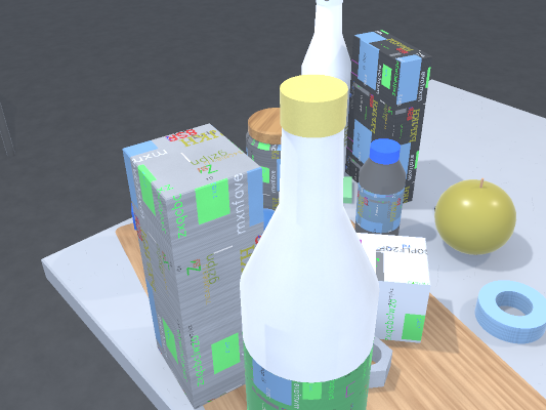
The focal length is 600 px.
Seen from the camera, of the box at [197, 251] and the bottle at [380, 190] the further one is the bottle.
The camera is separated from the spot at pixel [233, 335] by 46 cm.
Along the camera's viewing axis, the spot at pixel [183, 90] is 262 cm out.
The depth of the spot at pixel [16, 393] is 132 cm.
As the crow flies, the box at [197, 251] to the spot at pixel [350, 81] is 38 cm.
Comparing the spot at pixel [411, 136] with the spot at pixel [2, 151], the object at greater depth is the spot at pixel [2, 151].
